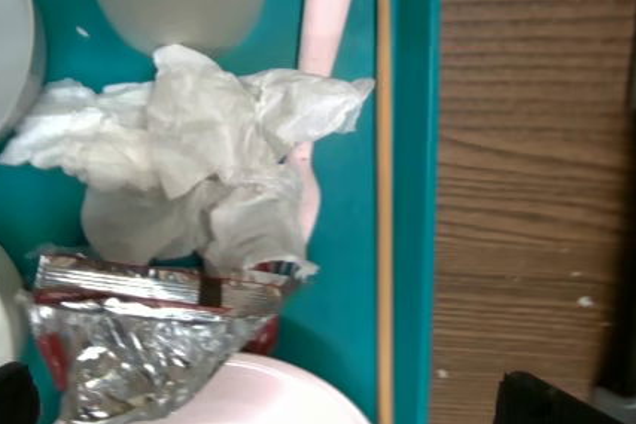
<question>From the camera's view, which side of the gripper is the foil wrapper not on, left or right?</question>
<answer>right</answer>
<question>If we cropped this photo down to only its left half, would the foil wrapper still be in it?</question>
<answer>yes</answer>
